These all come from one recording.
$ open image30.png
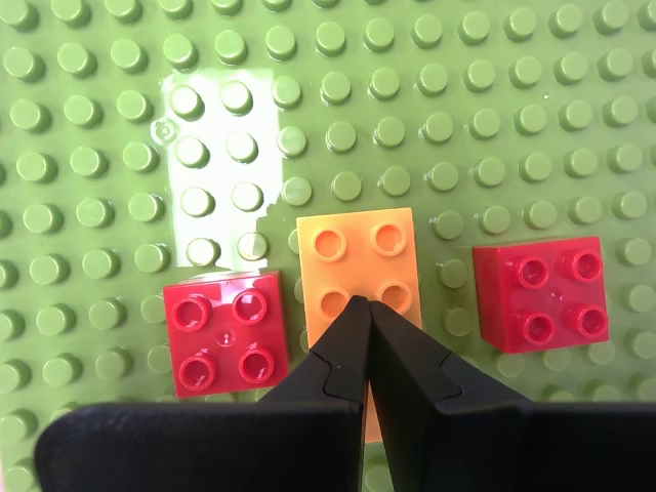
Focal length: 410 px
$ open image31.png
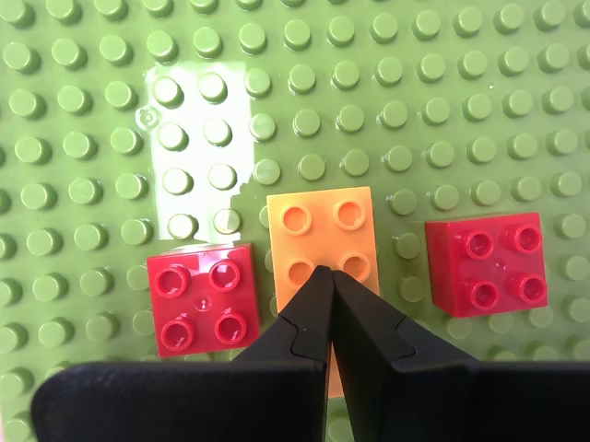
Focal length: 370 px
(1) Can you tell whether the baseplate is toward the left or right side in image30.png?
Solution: Right
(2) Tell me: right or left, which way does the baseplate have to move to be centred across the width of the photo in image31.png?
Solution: Left
